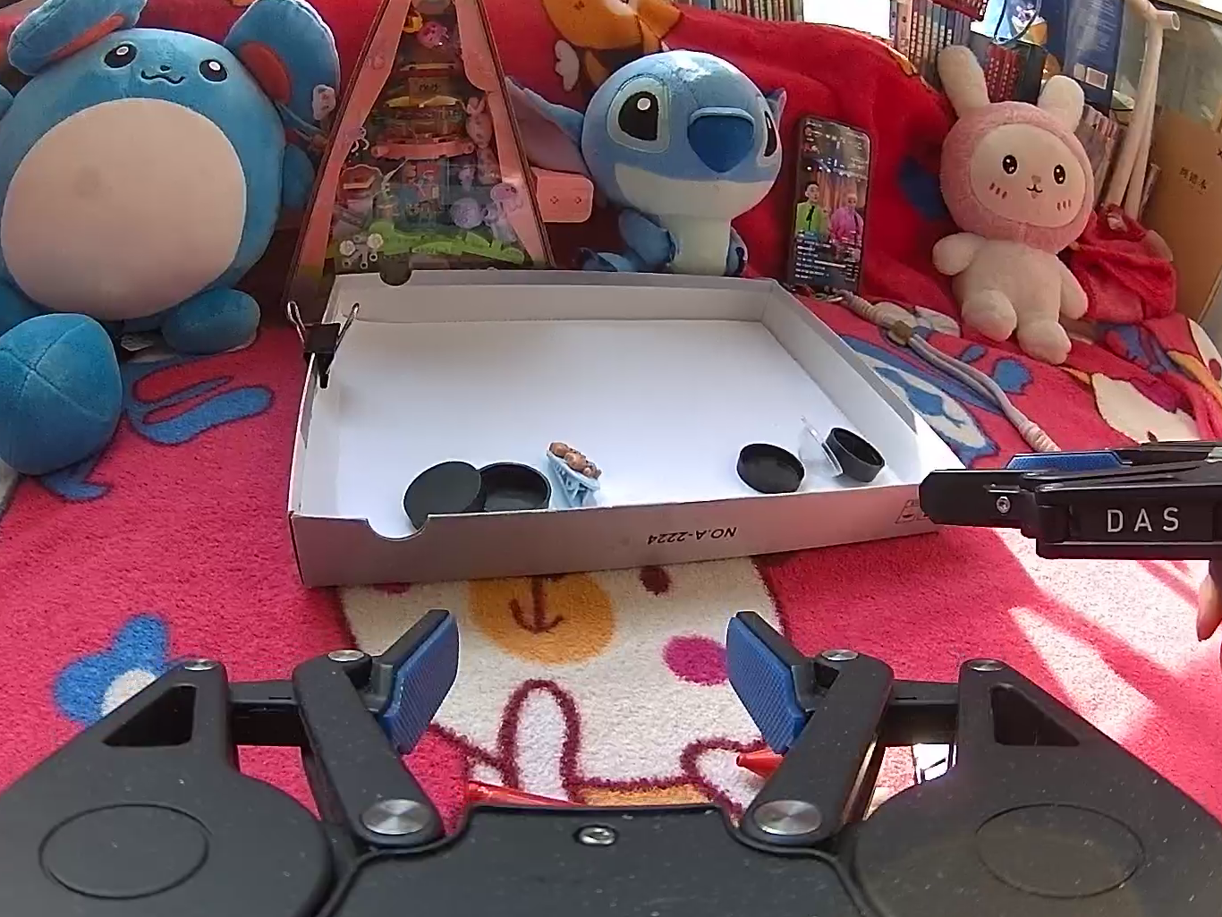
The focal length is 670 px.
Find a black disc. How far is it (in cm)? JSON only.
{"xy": [767, 465], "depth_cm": 32.2}
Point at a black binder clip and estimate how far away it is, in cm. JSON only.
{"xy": [319, 335], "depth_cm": 30.6}
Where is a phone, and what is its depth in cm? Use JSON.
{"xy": [831, 191], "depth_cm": 53.5}
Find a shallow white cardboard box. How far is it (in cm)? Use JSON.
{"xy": [657, 376], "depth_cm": 38.5}
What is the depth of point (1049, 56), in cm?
53.1
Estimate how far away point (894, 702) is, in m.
0.091
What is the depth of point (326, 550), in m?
0.215
